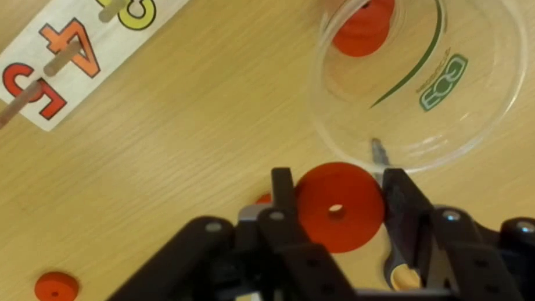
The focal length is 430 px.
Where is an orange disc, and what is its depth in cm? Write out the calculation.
Position in the image: (338, 193)
Edge pixels: (327, 163), (353, 249)
Size in pixels = √((353 − 327)² + (249 − 163)²) = 90 px
Real size ≈ 3.6 cm
Distance = focal length × real size / size in pixels = 430 × 3.6 / 90 = 17.2 cm
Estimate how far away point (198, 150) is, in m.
0.33
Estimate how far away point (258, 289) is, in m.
0.12
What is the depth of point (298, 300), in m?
0.09
